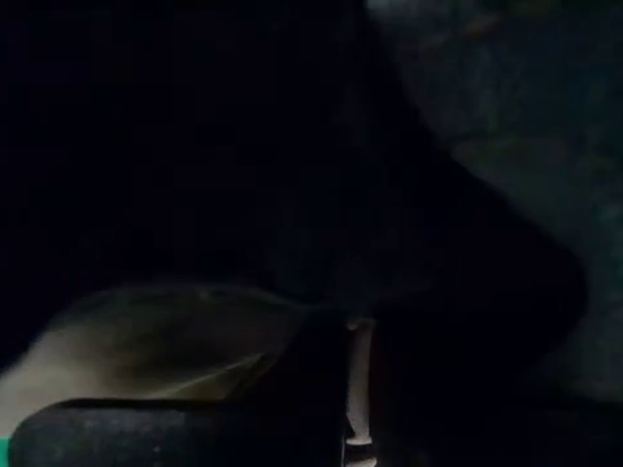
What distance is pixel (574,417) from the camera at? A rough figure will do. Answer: 3 cm
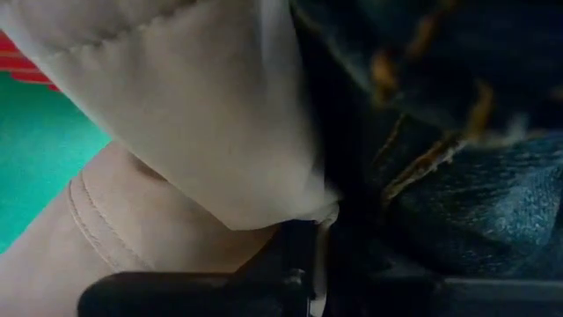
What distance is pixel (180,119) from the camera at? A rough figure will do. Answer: 7 cm
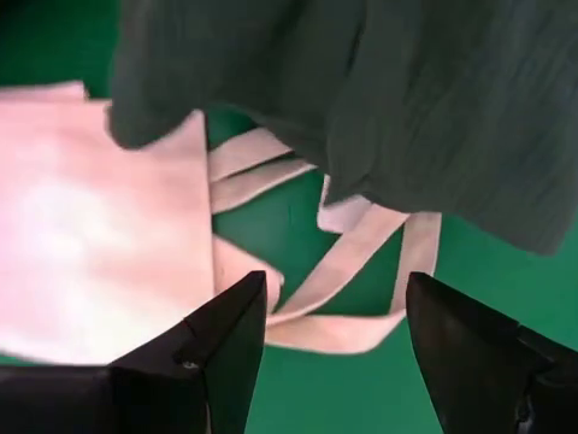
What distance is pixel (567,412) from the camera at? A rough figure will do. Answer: 5 cm
